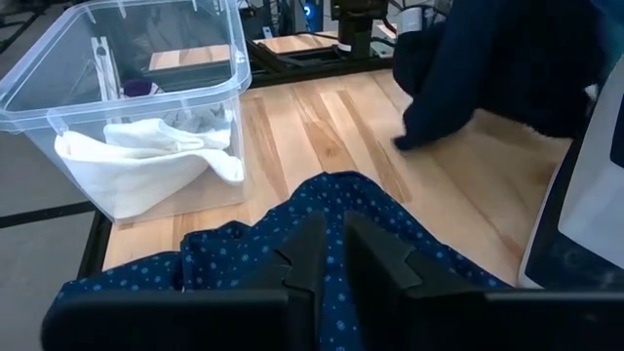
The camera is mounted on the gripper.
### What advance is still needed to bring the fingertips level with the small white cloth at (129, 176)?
That'd be 16.4 cm.

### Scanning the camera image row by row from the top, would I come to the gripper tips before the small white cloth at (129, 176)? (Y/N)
N.

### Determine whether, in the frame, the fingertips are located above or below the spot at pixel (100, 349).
The fingertips appear above the spot at pixel (100, 349) in the frame.

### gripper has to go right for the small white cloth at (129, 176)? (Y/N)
N

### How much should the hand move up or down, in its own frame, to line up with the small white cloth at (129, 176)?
Move 4.5 cm down.

